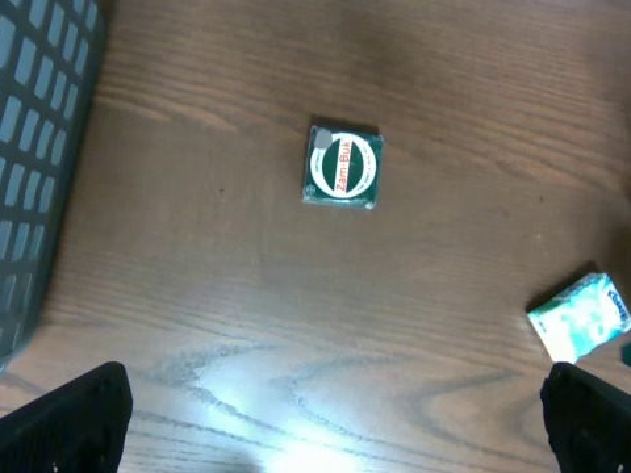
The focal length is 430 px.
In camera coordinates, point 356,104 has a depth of 391 millimetres.
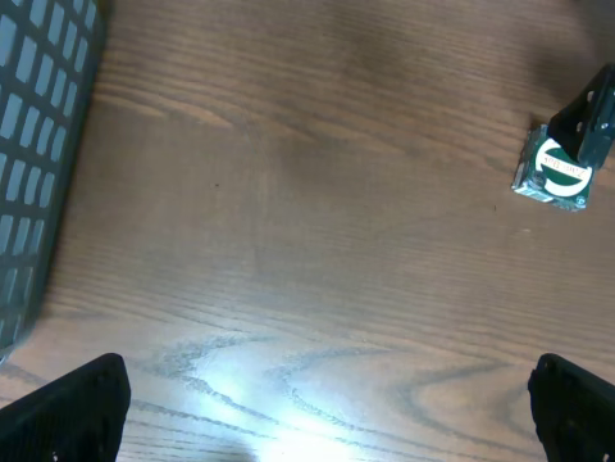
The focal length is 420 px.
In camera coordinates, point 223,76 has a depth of 391 millimetres.
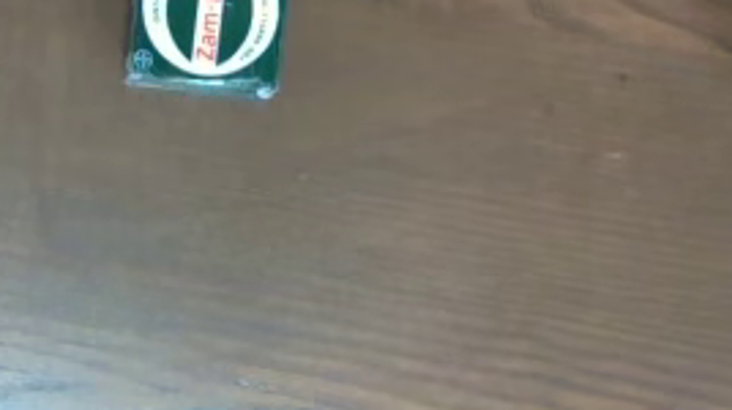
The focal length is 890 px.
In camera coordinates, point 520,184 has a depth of 416 millimetres.
